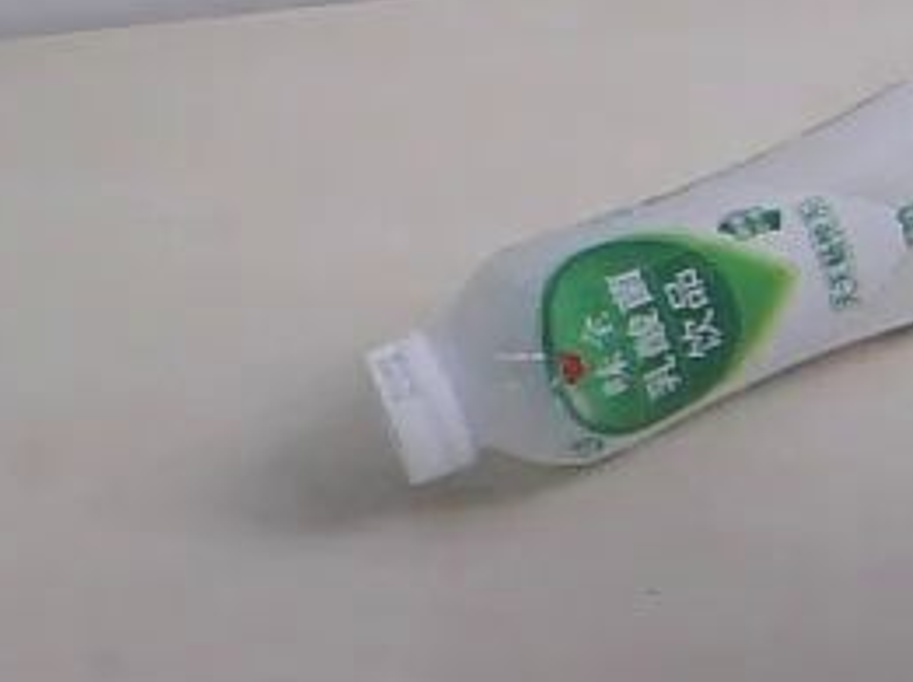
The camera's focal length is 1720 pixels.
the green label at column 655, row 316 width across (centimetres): 5.9
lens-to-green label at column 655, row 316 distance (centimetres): 45.3
